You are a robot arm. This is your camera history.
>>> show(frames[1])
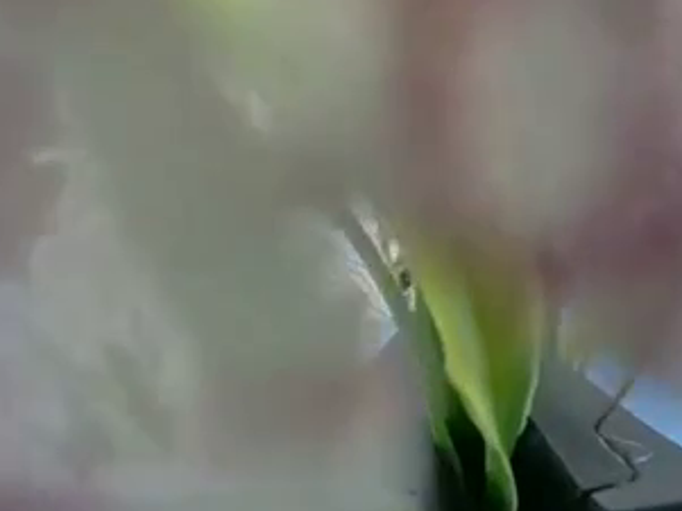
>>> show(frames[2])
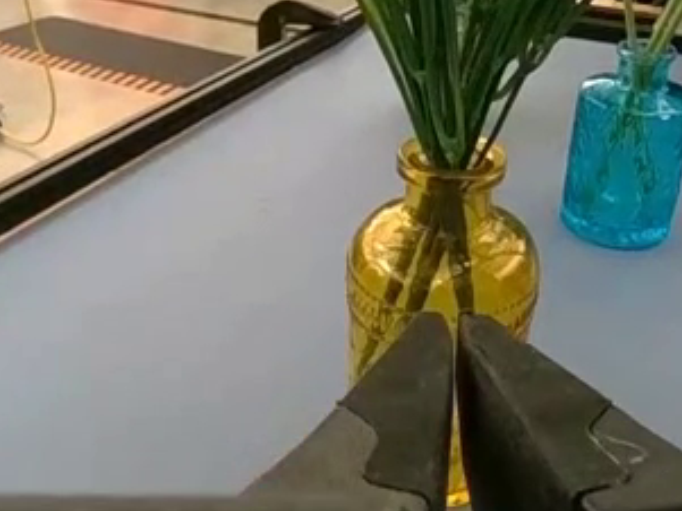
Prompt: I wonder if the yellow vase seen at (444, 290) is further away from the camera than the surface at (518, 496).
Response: Yes.

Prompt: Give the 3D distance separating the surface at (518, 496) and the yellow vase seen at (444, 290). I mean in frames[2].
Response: About 14.2 cm.

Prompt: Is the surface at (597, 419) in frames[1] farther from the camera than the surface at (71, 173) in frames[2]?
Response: No.

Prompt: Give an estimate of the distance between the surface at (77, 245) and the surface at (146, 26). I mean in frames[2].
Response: About 330.7 cm.

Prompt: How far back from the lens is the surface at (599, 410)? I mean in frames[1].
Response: About 7.4 cm.

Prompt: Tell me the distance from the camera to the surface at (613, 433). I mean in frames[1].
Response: About 6.8 cm.

